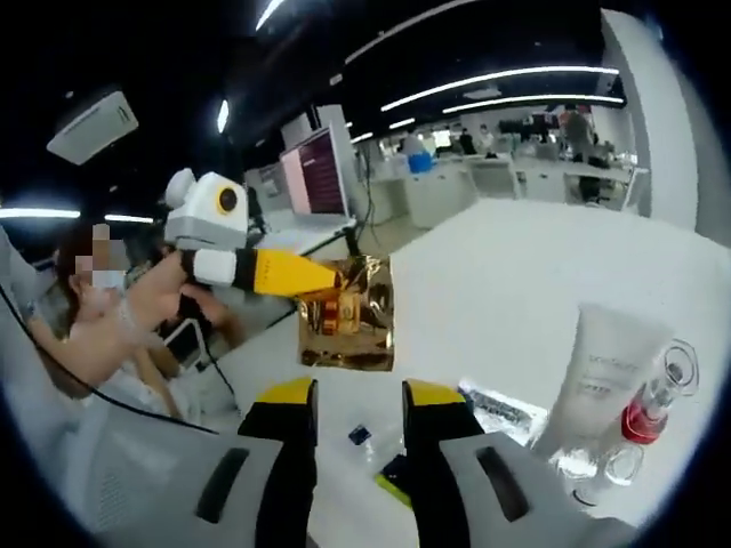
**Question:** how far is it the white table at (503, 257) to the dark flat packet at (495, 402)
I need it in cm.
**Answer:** 38.4

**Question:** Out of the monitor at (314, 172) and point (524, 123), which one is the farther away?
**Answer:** point (524, 123)

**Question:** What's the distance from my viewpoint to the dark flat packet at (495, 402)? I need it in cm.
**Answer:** 21.7

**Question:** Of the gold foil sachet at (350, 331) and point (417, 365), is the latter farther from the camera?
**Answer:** Yes

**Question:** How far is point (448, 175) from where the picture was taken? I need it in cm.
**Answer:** 232.4

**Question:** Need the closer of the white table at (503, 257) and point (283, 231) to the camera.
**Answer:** white table at (503, 257)

